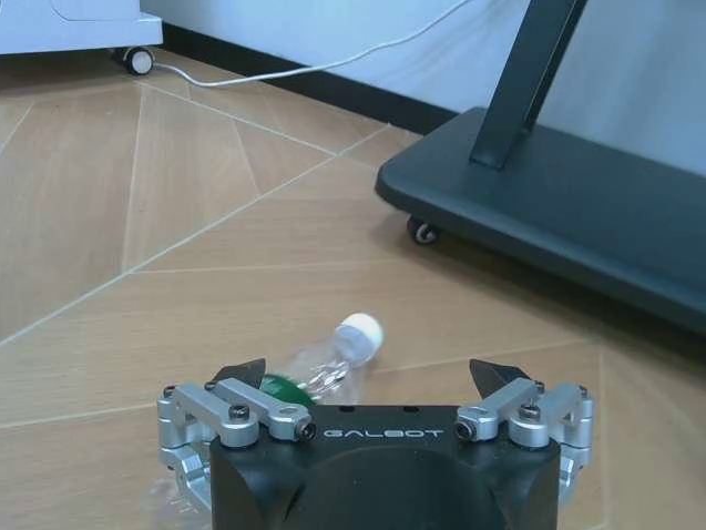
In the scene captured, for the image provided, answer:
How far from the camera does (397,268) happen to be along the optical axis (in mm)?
454

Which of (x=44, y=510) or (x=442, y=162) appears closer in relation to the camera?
(x=44, y=510)

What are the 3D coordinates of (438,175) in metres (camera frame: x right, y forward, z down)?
(0.088, 0.450, -0.092)

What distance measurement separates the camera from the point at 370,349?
0.301 meters

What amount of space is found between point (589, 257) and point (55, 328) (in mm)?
424

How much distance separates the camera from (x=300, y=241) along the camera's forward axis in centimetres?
46.1

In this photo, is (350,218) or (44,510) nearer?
(44,510)

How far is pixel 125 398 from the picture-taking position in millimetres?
272

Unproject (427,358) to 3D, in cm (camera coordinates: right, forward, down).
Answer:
(6.1, 35.5, 7.6)

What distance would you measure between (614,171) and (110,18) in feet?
2.649

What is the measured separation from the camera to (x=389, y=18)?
781 mm

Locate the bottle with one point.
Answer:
(326,364)

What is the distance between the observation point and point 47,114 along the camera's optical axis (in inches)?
23.62

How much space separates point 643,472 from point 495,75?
65.2cm

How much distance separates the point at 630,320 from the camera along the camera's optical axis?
1.487 ft

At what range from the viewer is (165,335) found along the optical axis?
0.320 metres

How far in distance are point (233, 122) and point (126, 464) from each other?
1.940 ft

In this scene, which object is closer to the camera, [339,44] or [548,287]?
[548,287]
